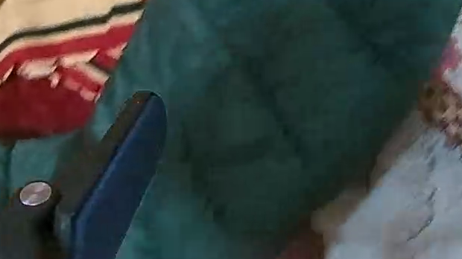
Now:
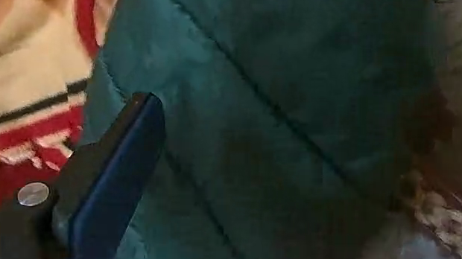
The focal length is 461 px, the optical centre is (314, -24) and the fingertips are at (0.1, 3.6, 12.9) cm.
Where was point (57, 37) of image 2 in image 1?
out of view
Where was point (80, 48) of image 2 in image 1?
out of view
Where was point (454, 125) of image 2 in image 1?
[461, 59]
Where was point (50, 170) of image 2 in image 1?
[66, 93]
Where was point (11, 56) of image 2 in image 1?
out of view
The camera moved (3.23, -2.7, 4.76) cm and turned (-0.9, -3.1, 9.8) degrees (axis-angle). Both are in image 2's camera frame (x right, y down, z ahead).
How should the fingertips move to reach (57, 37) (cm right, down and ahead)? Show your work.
Same point in image 1: out of view, so can't triangulate
Depth by eye ≈ 24.6 cm
Right of the camera ≈ -15.6 cm
Down from the camera ≈ 3.7 cm
Offset = (right, down, depth) − fingertips = (-15.6, 3.7, 24.6) − (0.1, 3.6, 12.9) = (-15.7, 0.1, 11.7) cm
Between the fingers? no
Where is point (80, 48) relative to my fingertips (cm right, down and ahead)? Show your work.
Same point in image 1: out of view, so can't triangulate
Depth by eye ≈ 24.2 cm
Right of the camera ≈ -13.7 cm
Down from the camera ≈ 4.1 cm
Offset = (right, down, depth) − fingertips = (-13.7, 4.1, 24.2) − (0.1, 3.6, 12.9) = (-13.8, 0.5, 11.3) cm
Between the fingers? no
